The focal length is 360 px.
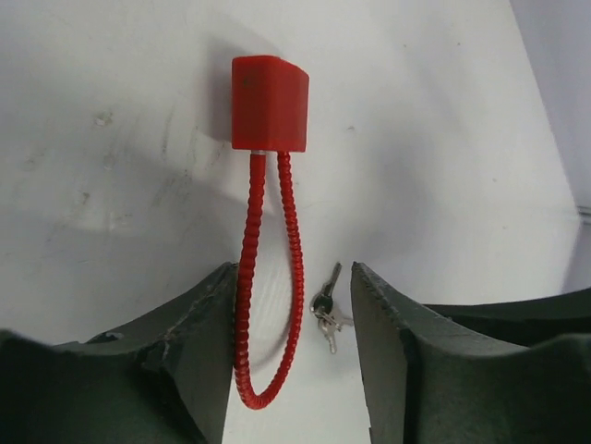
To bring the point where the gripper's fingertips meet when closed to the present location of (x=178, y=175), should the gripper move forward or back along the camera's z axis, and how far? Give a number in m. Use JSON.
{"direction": "back", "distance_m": 0.022}

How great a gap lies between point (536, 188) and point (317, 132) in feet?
1.333

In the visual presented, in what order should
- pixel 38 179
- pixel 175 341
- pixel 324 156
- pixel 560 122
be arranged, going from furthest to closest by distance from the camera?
pixel 560 122 > pixel 324 156 > pixel 38 179 > pixel 175 341

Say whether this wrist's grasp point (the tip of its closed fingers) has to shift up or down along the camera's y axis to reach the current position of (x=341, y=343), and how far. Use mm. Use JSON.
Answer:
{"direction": "down", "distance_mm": 53}

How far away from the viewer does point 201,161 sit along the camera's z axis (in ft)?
0.436

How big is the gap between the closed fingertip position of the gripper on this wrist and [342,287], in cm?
6.7

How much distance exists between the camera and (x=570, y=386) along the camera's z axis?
3.4 cm

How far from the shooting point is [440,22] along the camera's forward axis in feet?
0.745

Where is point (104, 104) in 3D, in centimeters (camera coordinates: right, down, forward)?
(-5.7, -3.6, 10.8)

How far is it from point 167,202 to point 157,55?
0.157 feet

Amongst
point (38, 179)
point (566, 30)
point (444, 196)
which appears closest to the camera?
point (38, 179)

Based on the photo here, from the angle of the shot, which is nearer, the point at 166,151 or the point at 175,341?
the point at 175,341

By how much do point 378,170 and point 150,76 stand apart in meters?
0.134

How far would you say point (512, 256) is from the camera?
43.4 cm

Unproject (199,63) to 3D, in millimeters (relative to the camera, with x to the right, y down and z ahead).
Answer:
(-33, -57, 126)

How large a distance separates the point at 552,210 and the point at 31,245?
24.74 inches

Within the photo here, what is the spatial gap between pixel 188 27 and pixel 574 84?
458 mm

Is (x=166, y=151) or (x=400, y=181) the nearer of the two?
(x=166, y=151)

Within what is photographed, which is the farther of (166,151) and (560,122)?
(560,122)

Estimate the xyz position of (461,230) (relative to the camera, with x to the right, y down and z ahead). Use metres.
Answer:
(0.143, 0.004, 0.311)

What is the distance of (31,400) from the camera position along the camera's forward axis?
0.128 feet

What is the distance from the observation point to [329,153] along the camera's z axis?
17.9 centimetres

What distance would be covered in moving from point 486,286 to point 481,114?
0.189m

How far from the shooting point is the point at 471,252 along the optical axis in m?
0.338

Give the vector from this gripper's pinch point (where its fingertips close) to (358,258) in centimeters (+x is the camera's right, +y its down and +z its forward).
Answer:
(3.7, 0.1, 6.4)

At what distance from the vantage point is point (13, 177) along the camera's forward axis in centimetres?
9.6

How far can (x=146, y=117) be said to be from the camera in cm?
11.7
